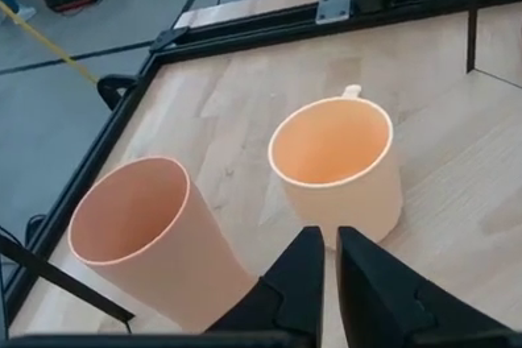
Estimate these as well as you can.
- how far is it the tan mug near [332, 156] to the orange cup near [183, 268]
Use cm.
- 15.1 cm.
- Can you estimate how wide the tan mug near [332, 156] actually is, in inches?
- 3.0 in.
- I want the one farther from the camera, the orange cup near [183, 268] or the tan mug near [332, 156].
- The tan mug.
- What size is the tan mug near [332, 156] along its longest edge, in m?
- 0.114 m.
